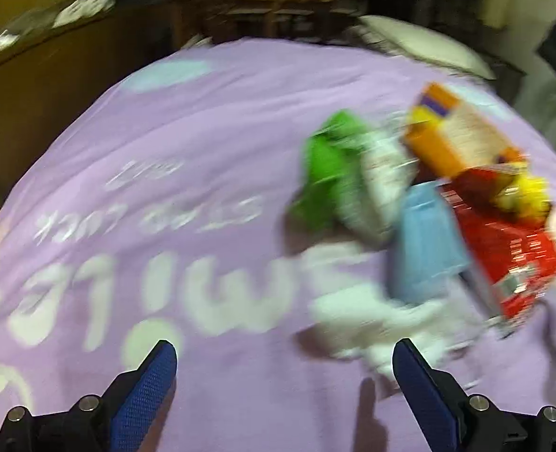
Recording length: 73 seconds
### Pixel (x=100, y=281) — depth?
153 mm

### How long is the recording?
The recording is 73 seconds long.

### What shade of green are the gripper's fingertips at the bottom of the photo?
They aren't green; they're blue and black.

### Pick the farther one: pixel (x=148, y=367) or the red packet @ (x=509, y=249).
the red packet @ (x=509, y=249)

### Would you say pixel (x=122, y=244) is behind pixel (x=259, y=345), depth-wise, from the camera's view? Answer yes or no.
yes

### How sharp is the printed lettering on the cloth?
Blurry and out of focus

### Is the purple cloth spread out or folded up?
The purple cloth is spread out over the surface.

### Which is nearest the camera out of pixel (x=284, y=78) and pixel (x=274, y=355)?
pixel (x=274, y=355)

